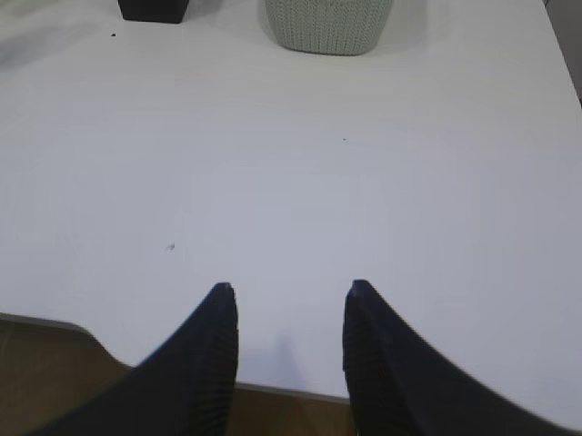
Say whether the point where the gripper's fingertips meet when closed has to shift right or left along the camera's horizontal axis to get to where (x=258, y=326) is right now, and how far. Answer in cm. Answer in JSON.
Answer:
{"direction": "left", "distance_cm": 2.5}

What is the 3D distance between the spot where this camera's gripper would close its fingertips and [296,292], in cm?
23.7

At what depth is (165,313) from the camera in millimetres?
342

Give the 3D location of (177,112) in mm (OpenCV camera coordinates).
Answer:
(-120, -93, 467)

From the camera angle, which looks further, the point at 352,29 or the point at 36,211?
the point at 352,29

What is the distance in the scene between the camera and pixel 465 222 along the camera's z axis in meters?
0.39

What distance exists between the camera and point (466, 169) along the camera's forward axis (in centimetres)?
42.9

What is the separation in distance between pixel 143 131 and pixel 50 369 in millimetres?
231

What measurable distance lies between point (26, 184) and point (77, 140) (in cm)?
6.3

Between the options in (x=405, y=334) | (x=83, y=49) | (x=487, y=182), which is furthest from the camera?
(x=83, y=49)

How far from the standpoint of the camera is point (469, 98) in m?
0.49

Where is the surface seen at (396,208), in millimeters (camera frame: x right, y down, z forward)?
(93, 7, 401)

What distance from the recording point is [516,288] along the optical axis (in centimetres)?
35.9

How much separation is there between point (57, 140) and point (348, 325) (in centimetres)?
42.2

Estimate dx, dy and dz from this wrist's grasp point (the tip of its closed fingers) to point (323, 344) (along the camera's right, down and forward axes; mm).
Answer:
(23, 81, 209)

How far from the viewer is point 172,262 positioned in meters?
0.37

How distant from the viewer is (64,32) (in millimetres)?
543

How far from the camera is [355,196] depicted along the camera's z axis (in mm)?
408

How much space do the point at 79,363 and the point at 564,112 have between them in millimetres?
512

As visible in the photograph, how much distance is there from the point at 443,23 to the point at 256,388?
48.5cm

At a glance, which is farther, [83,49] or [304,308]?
[83,49]

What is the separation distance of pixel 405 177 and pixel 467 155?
0.07m

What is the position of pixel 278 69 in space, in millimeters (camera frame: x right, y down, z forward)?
(-16, -151, 511)

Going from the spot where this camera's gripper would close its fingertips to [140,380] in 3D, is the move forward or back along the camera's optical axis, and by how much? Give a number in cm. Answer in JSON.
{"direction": "back", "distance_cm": 4.7}

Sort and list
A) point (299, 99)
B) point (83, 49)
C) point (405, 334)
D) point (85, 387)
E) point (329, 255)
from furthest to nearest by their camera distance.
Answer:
point (83, 49)
point (299, 99)
point (329, 255)
point (85, 387)
point (405, 334)

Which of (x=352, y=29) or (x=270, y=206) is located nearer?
(x=270, y=206)

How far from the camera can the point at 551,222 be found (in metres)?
0.40
